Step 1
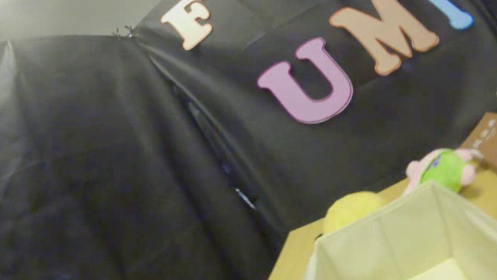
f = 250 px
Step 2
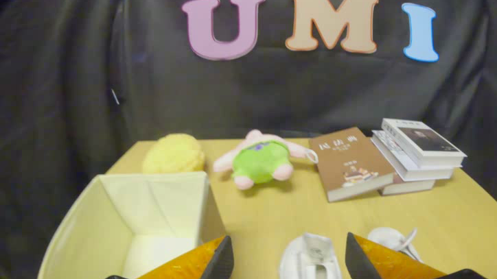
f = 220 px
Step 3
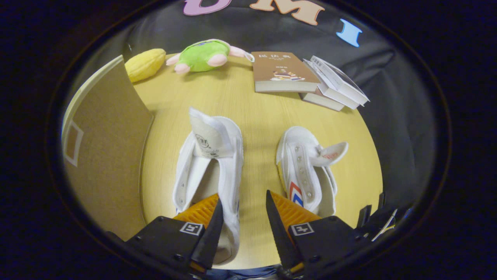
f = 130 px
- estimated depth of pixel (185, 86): 25.7 cm
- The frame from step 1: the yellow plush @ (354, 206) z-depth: 52.1 cm
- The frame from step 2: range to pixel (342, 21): 69.4 cm
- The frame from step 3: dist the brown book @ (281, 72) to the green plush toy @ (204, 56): 20.3 cm
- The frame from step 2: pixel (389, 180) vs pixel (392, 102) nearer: pixel (389, 180)
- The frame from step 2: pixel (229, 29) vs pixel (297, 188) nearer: pixel (297, 188)
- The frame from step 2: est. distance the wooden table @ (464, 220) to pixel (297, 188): 43.4 cm
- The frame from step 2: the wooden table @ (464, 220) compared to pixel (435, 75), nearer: the wooden table @ (464, 220)
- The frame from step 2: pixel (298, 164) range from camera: 59.9 cm
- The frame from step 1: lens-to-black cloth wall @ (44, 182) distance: 52.0 cm
